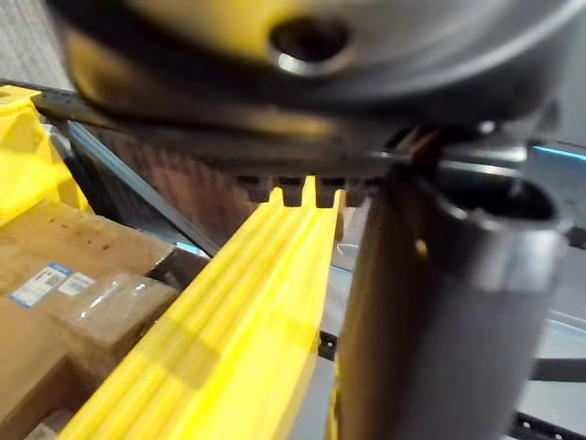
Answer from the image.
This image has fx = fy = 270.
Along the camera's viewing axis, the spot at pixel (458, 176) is 4.8 centimeters out.
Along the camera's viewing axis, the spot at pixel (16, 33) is 56.6 centimeters out.
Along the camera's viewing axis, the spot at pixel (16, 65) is 58.8 centimeters out.
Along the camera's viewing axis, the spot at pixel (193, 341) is 15.4 centimeters out.
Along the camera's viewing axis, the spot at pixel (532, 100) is 4.5 centimeters out.
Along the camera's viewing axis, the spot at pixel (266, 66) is 4.3 centimeters out.
